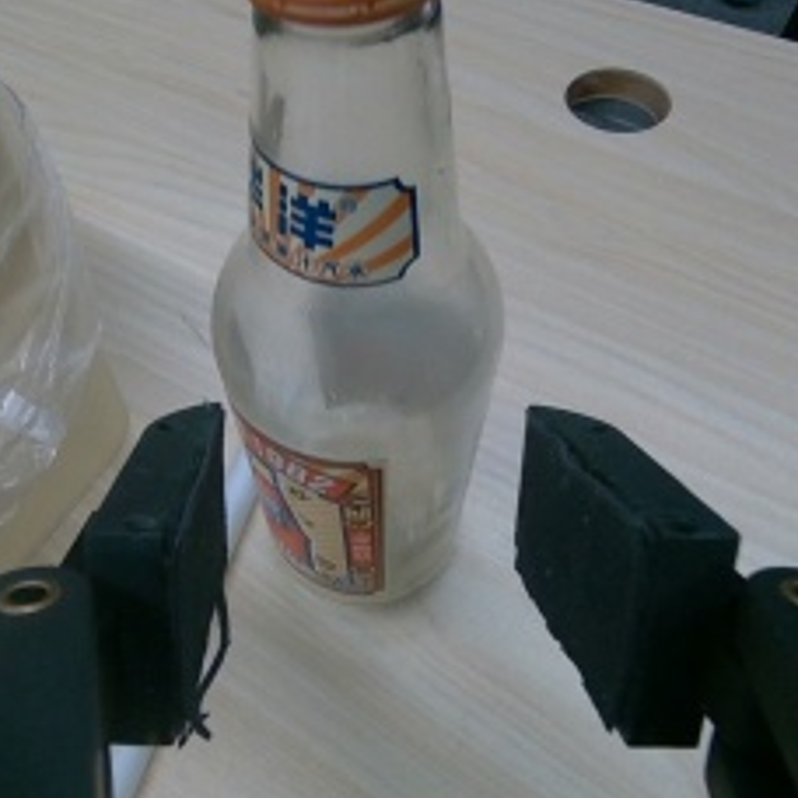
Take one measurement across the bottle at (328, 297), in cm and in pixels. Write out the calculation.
Physical span ≈ 5.8 cm
Edge pixels: (215, 297), (498, 297)
Span in pixels = 498 - 215 = 283 px
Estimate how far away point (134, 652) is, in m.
0.074
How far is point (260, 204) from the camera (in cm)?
12.7
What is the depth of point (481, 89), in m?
0.380
